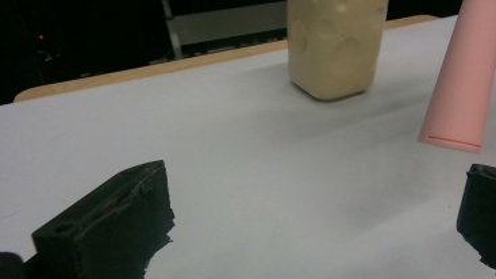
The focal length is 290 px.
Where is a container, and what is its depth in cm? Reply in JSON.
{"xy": [335, 44], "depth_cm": 28.1}
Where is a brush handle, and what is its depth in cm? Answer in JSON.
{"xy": [466, 75], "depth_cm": 14.6}
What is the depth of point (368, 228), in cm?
19.7
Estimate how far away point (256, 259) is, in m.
0.18
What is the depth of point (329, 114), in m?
0.31
